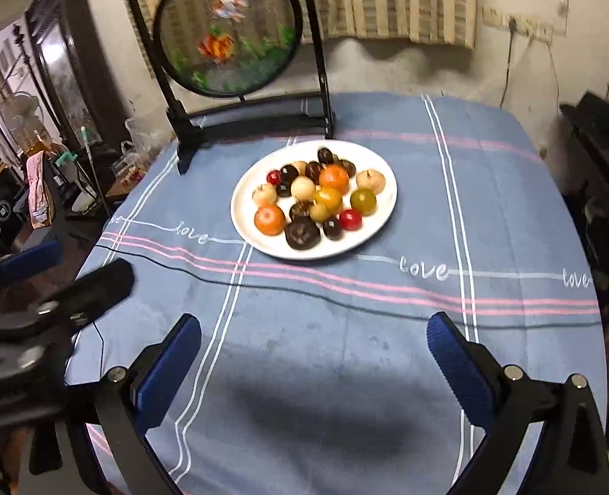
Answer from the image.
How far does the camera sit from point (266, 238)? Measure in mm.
Looks like 396 mm.
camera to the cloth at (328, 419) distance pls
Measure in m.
Approximately 0.246 m.
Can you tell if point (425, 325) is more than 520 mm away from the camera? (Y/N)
N.
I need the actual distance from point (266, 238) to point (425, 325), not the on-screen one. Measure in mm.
It's about 246 mm.
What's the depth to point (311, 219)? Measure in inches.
The camera is 14.8 in from point (311, 219).
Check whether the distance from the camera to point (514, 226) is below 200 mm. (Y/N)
N.
